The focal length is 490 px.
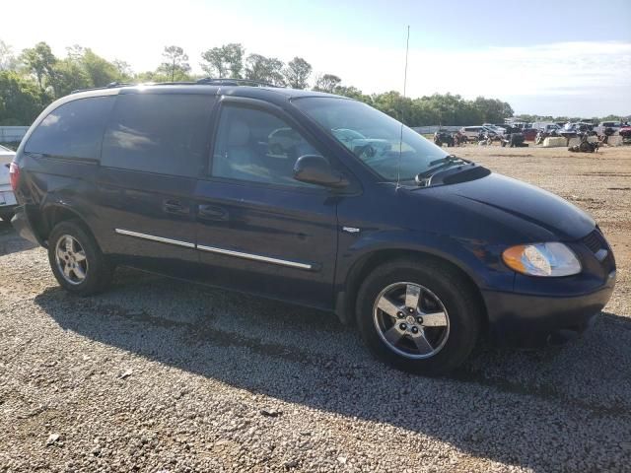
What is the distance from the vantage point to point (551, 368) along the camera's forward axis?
3.25m

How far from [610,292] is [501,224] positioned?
885 millimetres

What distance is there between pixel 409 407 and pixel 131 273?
357 centimetres

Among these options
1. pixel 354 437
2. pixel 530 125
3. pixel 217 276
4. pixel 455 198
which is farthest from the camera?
pixel 530 125

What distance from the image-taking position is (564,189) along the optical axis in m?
11.1

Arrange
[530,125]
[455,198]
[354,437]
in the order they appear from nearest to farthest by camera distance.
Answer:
[354,437] → [455,198] → [530,125]

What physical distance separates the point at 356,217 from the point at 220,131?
1.33m

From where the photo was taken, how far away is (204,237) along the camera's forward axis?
372 cm

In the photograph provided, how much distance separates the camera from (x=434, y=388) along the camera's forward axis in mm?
3045

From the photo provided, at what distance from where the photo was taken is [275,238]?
3441 millimetres

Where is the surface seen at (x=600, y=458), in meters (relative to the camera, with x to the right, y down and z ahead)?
(1.40, 1.09, 2.40)

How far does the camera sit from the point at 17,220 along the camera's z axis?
493cm

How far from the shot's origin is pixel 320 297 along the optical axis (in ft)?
11.3

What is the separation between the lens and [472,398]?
2936mm

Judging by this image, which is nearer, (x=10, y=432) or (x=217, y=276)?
(x=10, y=432)

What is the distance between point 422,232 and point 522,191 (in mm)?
1032

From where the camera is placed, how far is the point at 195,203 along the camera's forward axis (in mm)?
3701

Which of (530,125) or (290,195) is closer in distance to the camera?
(290,195)

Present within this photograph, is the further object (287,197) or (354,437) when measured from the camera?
(287,197)

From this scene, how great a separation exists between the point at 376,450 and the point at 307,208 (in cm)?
156

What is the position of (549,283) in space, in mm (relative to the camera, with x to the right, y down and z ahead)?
(1335, 267, 2793)

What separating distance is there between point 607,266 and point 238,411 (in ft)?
8.07

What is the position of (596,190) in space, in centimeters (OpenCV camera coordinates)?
(634, -103, 1103)
